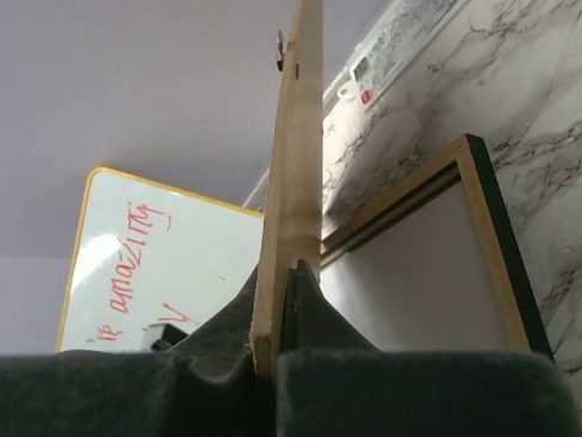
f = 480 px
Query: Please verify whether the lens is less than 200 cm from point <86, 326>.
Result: yes
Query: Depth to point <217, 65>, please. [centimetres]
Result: 54.4 cm
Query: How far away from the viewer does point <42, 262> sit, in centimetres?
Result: 86.9 cm
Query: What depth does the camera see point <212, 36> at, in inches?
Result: 20.0 in
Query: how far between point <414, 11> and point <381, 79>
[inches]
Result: 2.9 in
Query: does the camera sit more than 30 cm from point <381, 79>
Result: yes
